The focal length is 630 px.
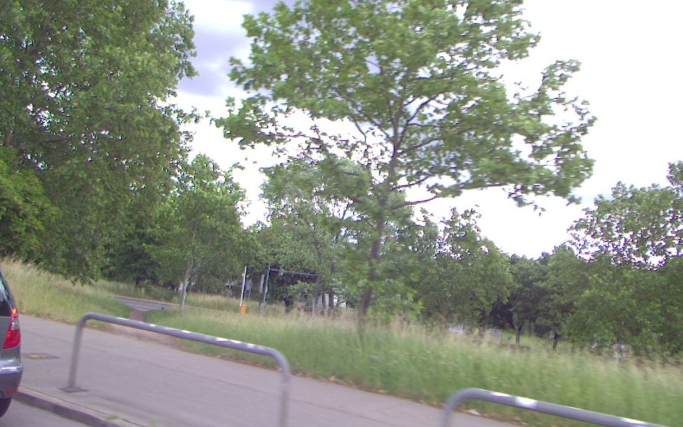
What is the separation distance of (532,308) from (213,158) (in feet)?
125

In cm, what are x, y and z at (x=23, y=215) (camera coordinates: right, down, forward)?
(-914, 8, 1824)

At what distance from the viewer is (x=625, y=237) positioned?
41662 millimetres

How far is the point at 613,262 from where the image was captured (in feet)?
132

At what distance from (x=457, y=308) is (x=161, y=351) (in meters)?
43.2

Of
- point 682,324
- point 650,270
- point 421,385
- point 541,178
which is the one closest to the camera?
point 421,385

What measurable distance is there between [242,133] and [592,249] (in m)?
34.0

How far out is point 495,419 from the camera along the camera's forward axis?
26.4 ft

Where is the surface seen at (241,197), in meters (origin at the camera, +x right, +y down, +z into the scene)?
(-7.05, -1.00, 44.95)

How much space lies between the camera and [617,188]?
42425 millimetres

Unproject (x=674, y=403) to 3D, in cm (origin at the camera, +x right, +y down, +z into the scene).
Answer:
(453, 247, 836)

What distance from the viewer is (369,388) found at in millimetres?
9307

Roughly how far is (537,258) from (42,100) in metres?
58.3

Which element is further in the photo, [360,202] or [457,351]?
[360,202]

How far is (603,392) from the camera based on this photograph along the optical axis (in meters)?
8.55

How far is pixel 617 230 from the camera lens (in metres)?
41.9

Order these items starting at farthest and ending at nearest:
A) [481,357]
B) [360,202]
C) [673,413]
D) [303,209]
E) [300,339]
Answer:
1. [303,209]
2. [360,202]
3. [300,339]
4. [481,357]
5. [673,413]

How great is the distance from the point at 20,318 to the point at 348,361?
5942mm

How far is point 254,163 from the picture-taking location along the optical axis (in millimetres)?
11651

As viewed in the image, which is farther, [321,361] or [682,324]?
[682,324]

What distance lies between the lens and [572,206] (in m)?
12.5

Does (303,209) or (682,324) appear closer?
(682,324)

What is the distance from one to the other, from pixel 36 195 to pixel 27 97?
3.46 meters
